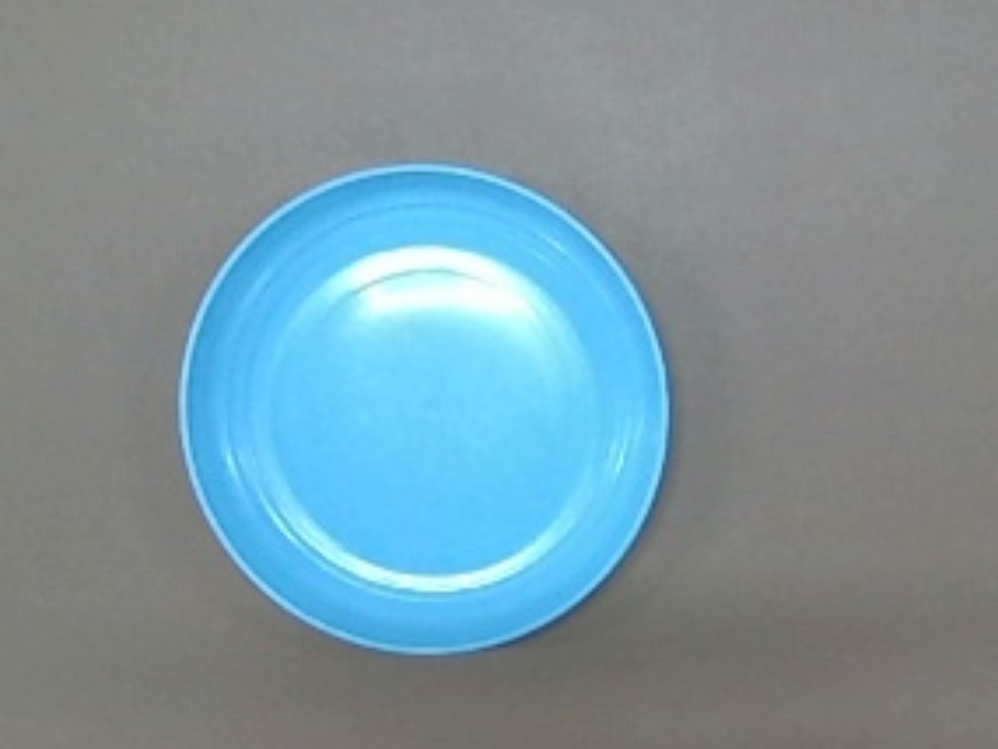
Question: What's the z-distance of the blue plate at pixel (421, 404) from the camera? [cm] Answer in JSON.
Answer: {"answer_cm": 56.1}

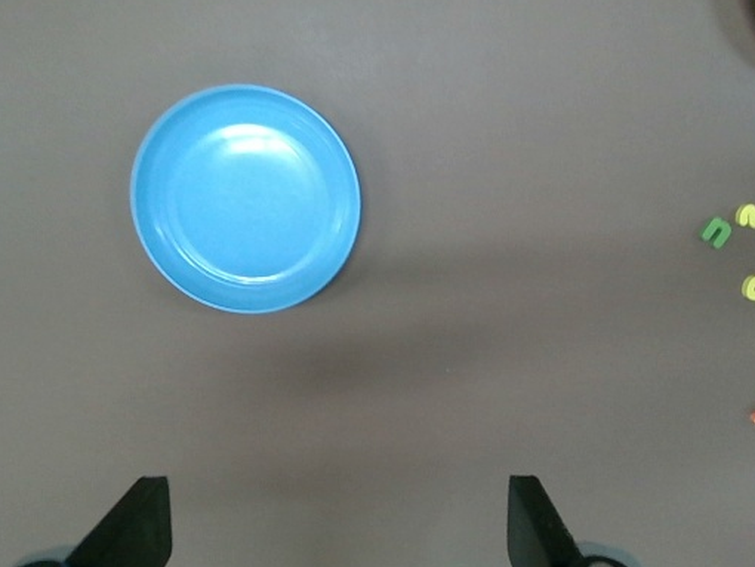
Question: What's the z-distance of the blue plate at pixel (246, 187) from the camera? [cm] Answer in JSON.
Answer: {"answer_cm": 50.8}

